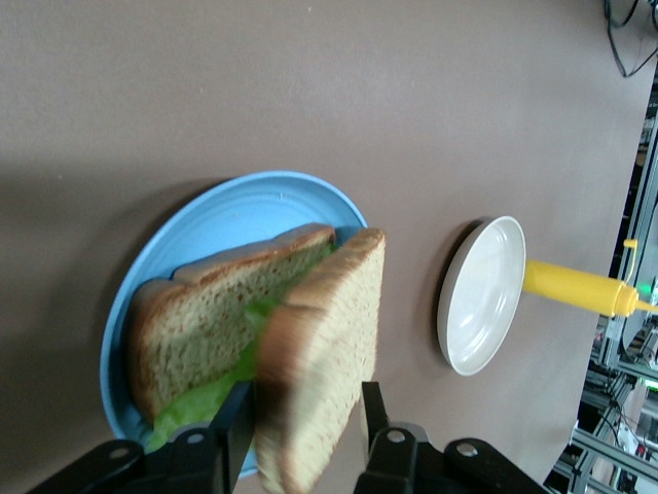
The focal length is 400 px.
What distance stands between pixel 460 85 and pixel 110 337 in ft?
1.20

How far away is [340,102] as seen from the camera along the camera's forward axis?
0.29m

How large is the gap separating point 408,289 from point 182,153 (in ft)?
0.85

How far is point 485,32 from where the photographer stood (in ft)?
1.31

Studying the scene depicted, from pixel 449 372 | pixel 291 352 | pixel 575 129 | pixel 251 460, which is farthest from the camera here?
pixel 575 129

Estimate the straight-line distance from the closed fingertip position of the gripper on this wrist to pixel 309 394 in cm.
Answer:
0.6

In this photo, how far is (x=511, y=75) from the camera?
45.6cm

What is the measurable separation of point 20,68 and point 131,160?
0.176 feet

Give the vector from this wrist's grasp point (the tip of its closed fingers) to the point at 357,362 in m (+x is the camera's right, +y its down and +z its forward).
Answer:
(0.024, 0.000, 0.057)

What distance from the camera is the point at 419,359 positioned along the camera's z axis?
0.45 m

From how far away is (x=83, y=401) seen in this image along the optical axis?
207 mm

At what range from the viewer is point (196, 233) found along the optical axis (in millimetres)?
222

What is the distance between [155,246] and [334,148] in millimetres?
150

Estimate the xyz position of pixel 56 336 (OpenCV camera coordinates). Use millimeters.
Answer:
(-134, 41, 191)

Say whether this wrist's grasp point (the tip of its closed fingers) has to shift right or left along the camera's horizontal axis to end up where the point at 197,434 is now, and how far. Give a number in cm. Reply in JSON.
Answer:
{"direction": "left", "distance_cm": 2.9}

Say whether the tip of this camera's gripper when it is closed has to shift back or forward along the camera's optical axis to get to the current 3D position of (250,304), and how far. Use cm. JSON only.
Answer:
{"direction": "forward", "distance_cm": 7.9}

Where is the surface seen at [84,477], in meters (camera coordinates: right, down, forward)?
(-0.061, 0.055, 0.097)

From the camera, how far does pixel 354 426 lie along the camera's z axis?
38.4 centimetres

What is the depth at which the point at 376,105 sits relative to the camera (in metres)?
0.31

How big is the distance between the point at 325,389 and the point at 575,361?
110.6 cm

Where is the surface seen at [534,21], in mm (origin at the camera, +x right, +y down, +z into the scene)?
(239, -272, 466)

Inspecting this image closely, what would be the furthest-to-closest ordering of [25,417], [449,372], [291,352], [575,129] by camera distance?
[575,129] → [449,372] → [25,417] → [291,352]

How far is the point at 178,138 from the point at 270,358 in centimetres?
12.8

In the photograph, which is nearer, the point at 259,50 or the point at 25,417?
the point at 25,417

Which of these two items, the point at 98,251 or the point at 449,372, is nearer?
the point at 98,251

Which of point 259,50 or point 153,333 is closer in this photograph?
point 153,333

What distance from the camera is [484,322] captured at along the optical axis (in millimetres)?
529
